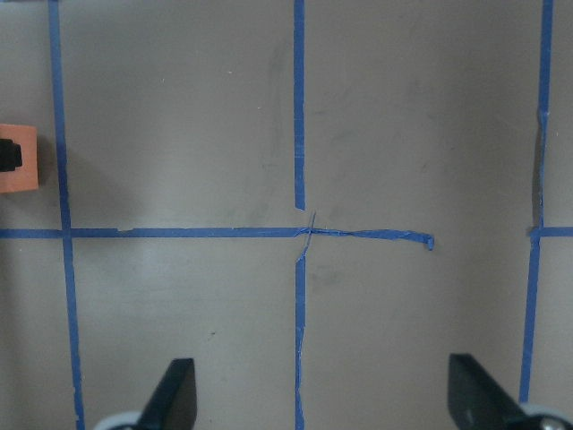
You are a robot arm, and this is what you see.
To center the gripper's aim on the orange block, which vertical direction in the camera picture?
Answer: Move the hand up.
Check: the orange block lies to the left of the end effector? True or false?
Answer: True.
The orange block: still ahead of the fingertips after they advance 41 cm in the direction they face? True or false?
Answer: False.
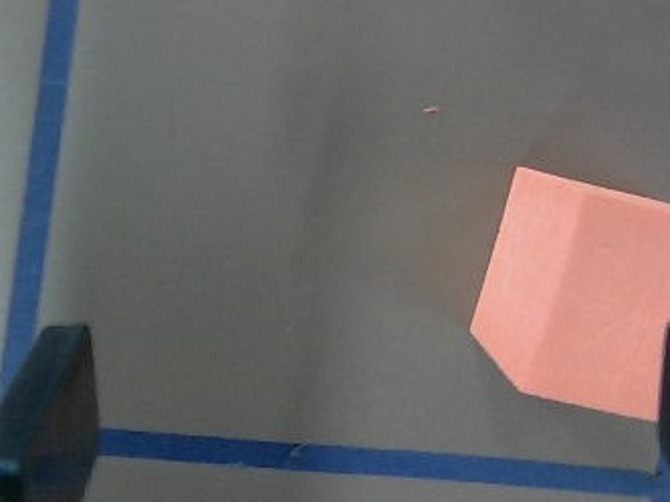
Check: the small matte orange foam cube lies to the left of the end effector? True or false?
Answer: False.
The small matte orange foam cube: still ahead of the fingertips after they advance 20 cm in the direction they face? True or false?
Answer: False.
